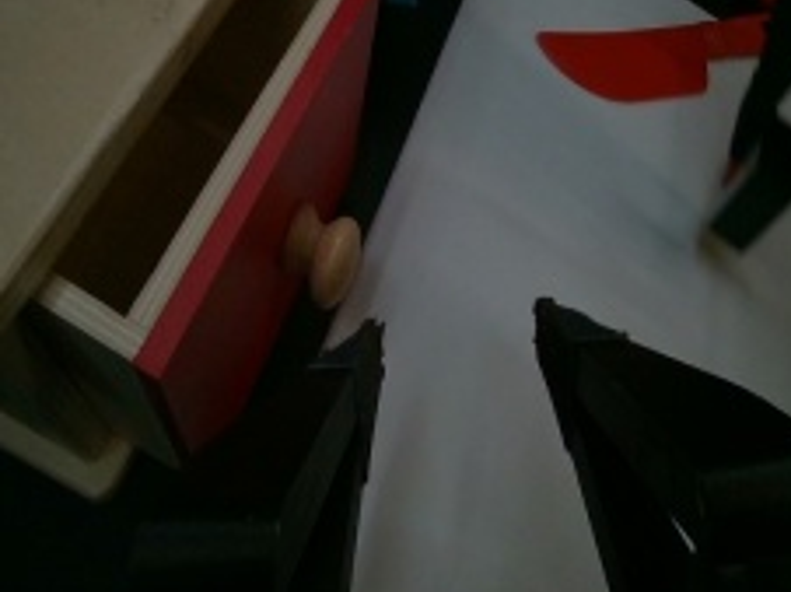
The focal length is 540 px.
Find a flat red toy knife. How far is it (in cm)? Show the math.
Position in the image: (649, 64)
Endpoints: (651, 30), (657, 100)
Apparent span = √((657 − 651)² + (100 − 30)²) = 70 px
Real span ≈ 4.0 cm
Depth = focal length × real span / apparent span = 540 × 4.0 / 70 = 30.9 cm
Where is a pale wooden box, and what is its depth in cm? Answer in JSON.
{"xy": [124, 43], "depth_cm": 11.2}
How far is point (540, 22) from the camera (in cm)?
31.1
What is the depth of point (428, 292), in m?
0.229
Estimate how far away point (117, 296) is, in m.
0.183
